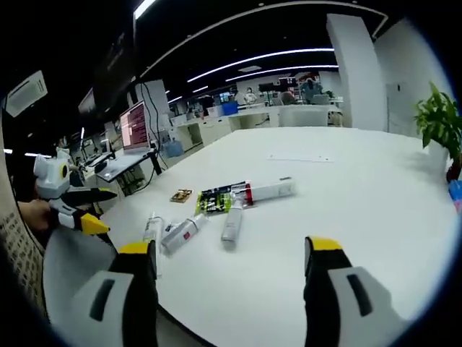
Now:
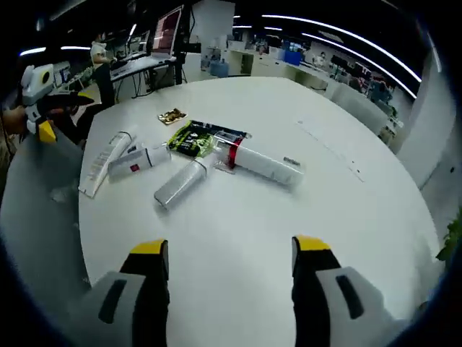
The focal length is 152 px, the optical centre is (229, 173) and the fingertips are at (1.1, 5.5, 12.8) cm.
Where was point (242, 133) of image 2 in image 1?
[243, 182]
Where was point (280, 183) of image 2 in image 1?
[286, 195]
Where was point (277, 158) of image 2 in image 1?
[276, 182]
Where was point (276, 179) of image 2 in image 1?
[282, 194]
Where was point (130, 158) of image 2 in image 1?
[178, 230]
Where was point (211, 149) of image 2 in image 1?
[232, 200]
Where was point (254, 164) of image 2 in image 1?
[265, 193]
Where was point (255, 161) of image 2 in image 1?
[265, 190]
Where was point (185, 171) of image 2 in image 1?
[232, 216]
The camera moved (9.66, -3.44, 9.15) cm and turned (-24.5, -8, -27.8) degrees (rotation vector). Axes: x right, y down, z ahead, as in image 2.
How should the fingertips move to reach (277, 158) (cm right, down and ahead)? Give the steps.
Same point in image 1: (276, 182)
Lens distortion: small
With the camera's turn undone = (276, 182) rotated by (24.5, 8, 27.8) degrees = (308, 145)
Parallax in x = 308 - 277 = 31 px
Pixels from centre = 308 - 229 = 79 px
Depth = (focal length * move right - pixels from centre * move ahead) / parallax = (152 * 9.66 - 79 * 9.15) / 31 = (1468.32 - 722.85) / 31 = 745.47 / 31 = 24.0 cm
Right of the camera ≈ 7.9 cm
Down from the camera ≈ -2.4 cm
Offset = (right, down, depth) - fingertips = (7.9, -2.4, 24.0) - (1.1, 5.5, 12.8) = (6.8, -7.9, 11.2) cm
Between the fingers? no
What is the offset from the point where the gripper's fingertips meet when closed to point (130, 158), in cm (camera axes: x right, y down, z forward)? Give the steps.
Same point in image 1: (178, 230)
Lens distortion: too large to triangulate
Depth ≈ 22.0 cm
Right of the camera ≈ -17.1 cm
Down from the camera ≈ -2.5 cm
Offset = (right, down, depth) - fingertips = (-17.1, -2.5, 22.0) - (1.1, 5.5, 12.8) = (-18.2, -8.0, 9.2) cm
Between the fingers? no
